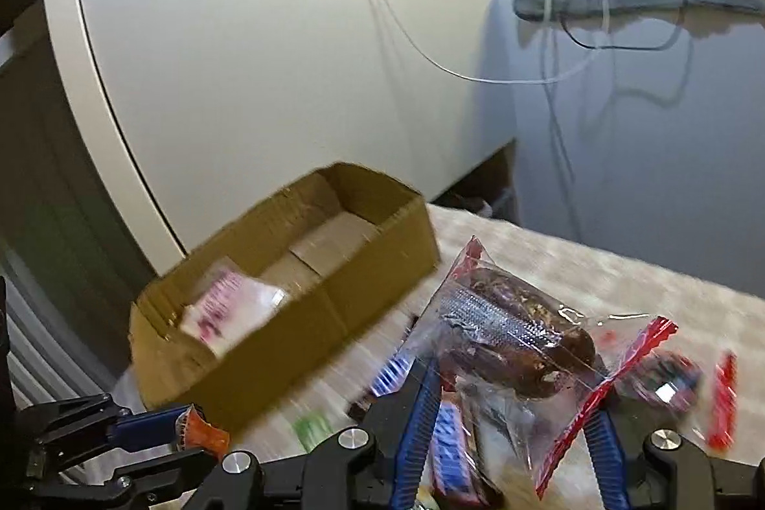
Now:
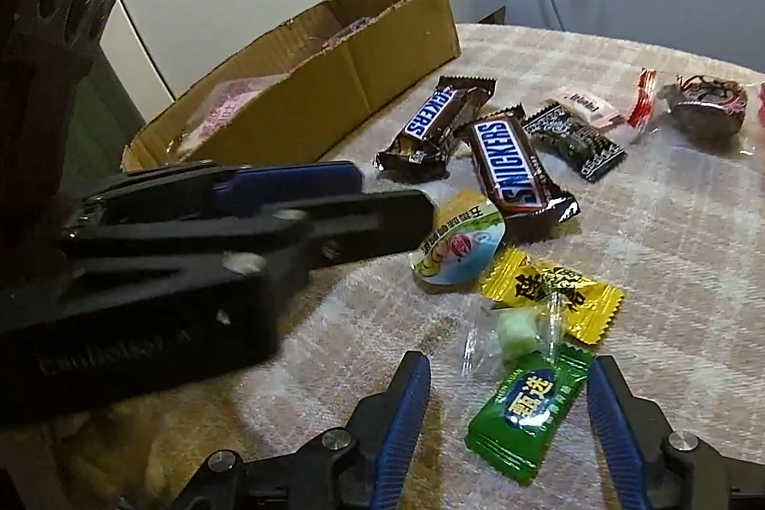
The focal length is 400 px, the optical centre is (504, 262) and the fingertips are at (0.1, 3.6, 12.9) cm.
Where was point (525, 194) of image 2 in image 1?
[461, 489]
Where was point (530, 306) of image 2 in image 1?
out of view
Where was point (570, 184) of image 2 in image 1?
[509, 472]
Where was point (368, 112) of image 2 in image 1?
[345, 334]
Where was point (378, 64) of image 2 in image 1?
[355, 290]
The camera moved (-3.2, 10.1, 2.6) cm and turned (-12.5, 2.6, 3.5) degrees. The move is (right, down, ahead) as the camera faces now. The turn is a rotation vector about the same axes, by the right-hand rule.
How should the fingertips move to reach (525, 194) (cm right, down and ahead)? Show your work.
Same point in image 1: (461, 489)
Lens distortion: too large to triangulate
Depth by eye ~ 16.5 cm
Right of the camera = (x - centre x) * depth / focal length = (525 - 504) * 16.5 / 400 = 0.9 cm
Down from the camera = (y - centre y) * depth / focal length = (194 - 262) * 16.5 / 400 = -2.8 cm
Offset = (right, down, depth) - fingertips = (0.9, -2.8, 16.5) - (0.1, 3.6, 12.9) = (0.8, -6.4, 3.6) cm
Between the fingers? no
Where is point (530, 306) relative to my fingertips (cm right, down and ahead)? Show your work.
Same point in image 1: out of view, so can't triangulate
Depth by eye ~ 13.8 cm
Right of the camera = (x - centre x) * depth / focal length = (530 - 504) * 13.8 / 400 = 0.9 cm
Down from the camera = (y - centre y) * depth / focal length = (306 - 262) * 13.8 / 400 = 1.5 cm
Offset = (right, down, depth) - fingertips = (0.9, 1.5, 13.8) - (0.1, 3.6, 12.9) = (0.8, -2.1, 0.9) cm
Between the fingers? no
